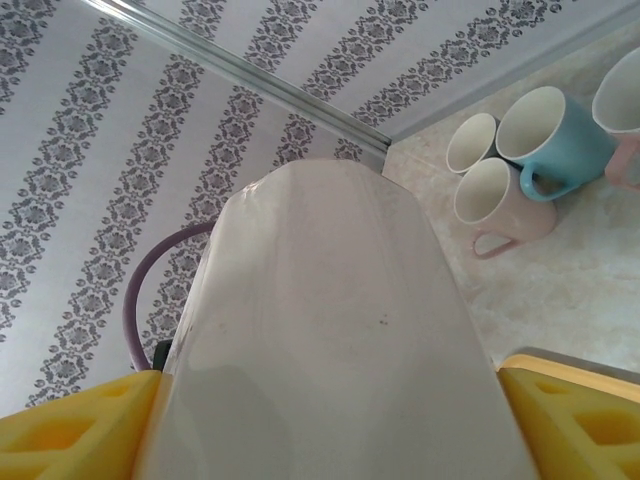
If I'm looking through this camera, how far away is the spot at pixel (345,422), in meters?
0.072 m
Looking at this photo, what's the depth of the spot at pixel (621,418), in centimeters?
7.1 cm
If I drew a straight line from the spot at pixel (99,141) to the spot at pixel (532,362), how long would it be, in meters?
0.779 m
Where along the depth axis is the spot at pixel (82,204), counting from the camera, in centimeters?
70.8 cm
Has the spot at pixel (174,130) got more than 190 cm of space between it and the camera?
no
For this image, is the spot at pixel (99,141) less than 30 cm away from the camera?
no
